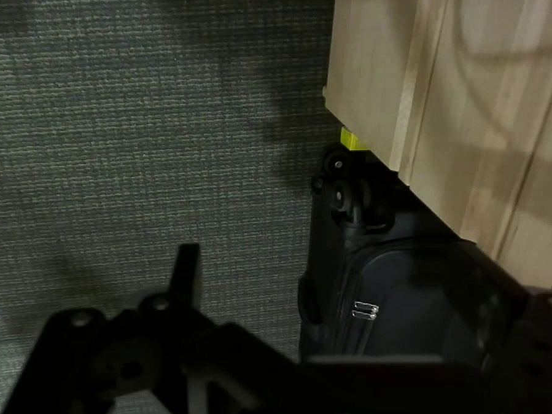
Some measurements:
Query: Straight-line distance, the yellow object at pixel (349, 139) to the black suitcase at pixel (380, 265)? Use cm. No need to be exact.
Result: 24
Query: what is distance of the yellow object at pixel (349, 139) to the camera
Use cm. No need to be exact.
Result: 81
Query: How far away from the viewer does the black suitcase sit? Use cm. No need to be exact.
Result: 69
